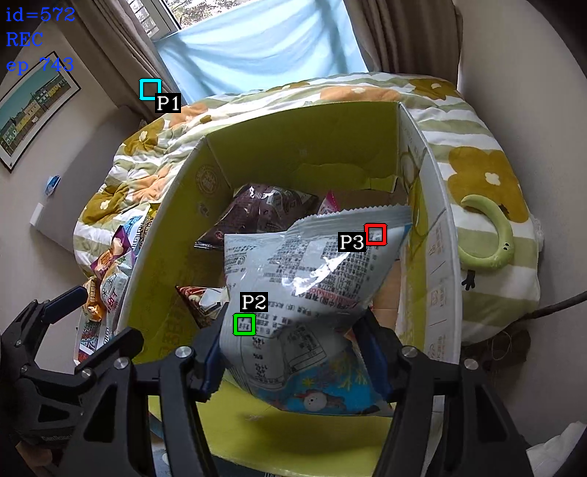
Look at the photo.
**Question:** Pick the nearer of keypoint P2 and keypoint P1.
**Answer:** keypoint P2

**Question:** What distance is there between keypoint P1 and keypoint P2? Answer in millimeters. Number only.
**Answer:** 1635

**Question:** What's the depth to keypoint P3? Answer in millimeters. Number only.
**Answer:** 88

